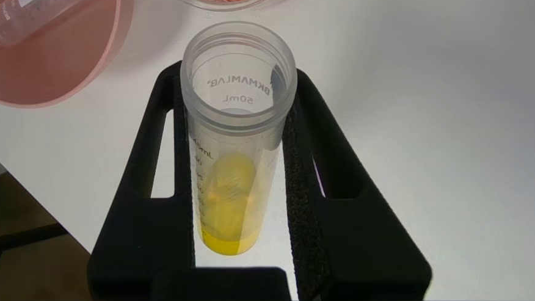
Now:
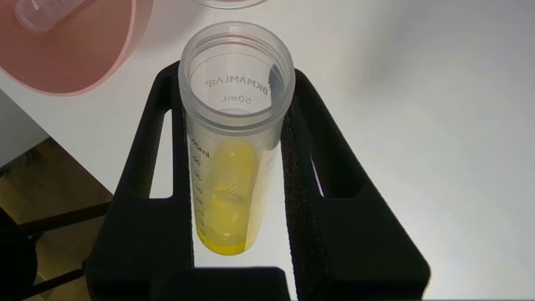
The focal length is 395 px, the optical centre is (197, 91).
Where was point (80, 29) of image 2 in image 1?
[50, 46]
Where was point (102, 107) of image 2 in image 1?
[64, 132]
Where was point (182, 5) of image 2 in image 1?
[157, 28]
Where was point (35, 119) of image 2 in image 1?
out of view
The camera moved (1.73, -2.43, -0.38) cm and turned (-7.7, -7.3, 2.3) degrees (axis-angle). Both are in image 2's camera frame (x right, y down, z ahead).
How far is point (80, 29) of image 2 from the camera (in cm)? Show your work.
Match in image 1: (50, 46)
Lens distortion: small
Corrected for the turn = (50, 46) rotated by (7.7, 7.3, -2.3) degrees = (100, -1)
Disparity in y = -1 - 29 = -30 px
Pixels from centre = -1 - 91 = -92 px
Depth = (focal length * move down - pixels from centre * move ahead) / disparity = (395 * (-2.43) - (-92) * (-0.38)) / (-30) = (-959.85 - 34.96) / (-30) = -994.81 / (-30) = 33.2 cm
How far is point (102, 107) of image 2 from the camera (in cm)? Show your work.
Match in image 1: (64, 132)
Lens distortion: small
Corrected for the turn = (64, 132) rotated by (7.7, 7.3, -2.3) degrees = (119, 82)
Disparity in y = 82 - 107 = -25 px
Pixels from centre = 82 - 91 = -9 px
Depth = (focal length * move down - pixels from centre * move ahead) / disparity = (395 * (-2.43) - (-9) * (-0.38)) / (-25) = (-959.85 - 3.42) / (-25) = -963.27 / (-25) = 38.5 cm
